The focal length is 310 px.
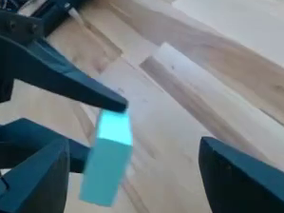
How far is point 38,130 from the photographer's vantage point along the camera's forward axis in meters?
0.17

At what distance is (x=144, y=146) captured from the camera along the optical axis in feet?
1.03

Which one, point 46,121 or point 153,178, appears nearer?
point 153,178

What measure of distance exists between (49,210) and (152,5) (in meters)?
0.40

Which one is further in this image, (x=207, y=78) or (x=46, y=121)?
(x=46, y=121)

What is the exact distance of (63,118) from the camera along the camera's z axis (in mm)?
398

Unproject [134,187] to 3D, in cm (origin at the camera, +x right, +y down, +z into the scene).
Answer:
(-0.8, 7.8, 29.7)

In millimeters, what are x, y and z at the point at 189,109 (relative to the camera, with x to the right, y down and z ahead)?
(47, 2, 316)

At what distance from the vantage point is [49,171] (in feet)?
0.26

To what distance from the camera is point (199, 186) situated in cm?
27.0

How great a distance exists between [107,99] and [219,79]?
19.2 cm

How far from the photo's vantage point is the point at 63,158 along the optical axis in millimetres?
92

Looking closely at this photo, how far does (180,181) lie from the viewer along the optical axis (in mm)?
280

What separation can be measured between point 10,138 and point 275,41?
0.26 metres

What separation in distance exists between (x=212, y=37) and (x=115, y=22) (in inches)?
6.47

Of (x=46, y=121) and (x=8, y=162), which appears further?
(x=46, y=121)

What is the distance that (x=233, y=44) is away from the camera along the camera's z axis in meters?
0.33

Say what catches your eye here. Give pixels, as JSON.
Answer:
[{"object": "block", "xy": [107, 157]}]
